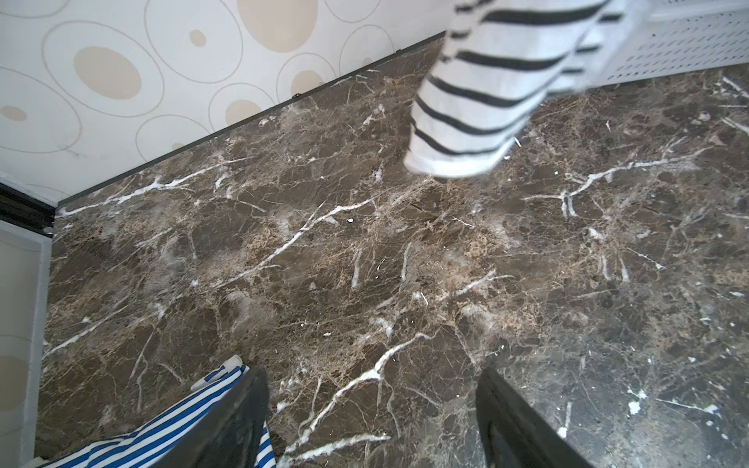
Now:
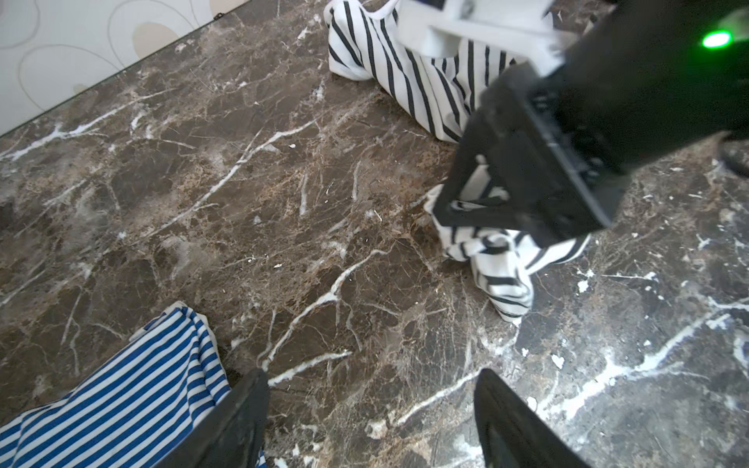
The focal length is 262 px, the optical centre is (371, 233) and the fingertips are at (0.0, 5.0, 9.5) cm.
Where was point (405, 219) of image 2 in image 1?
[451, 306]
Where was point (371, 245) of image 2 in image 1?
[416, 327]
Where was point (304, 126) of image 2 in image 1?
[362, 204]
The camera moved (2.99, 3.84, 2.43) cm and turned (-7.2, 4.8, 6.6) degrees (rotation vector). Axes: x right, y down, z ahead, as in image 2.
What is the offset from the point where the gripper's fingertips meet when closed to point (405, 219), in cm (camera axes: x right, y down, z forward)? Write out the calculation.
Same point in image 1: (451, 306)
Lens distortion: small, but non-square pixels can throw off triangulation
Estimated depth ≈ 24.8 cm
Right of the camera = (x − centre x) × depth / focal length = (405 − 371) × 24.8 / 262 = 3.2 cm
Down from the camera = (y − centre y) × depth / focal length = (219 − 233) × 24.8 / 262 = -1.3 cm
From the fingertips = (right, down, depth) − fingertips = (3.2, -1.3, 24.8) − (0.0, 5.0, 9.5) = (3.2, -6.3, 15.3) cm
Between the fingers? no
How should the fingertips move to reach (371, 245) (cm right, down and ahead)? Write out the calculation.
Same point in image 1: (416, 327)
Lens distortion: small, but non-square pixels can throw off triangulation
Estimated depth ≈ 24.3 cm
Right of the camera = (x − centre x) × depth / focal length = (371 − 371) × 24.3 / 262 = 0.0 cm
Down from the camera = (y − centre y) × depth / focal length = (245 − 233) × 24.3 / 262 = 1.1 cm
From the fingertips = (right, down, depth) − fingertips = (0.0, 1.1, 24.3) − (0.0, 5.0, 9.5) = (0.0, -3.9, 14.8) cm
Between the fingers? no
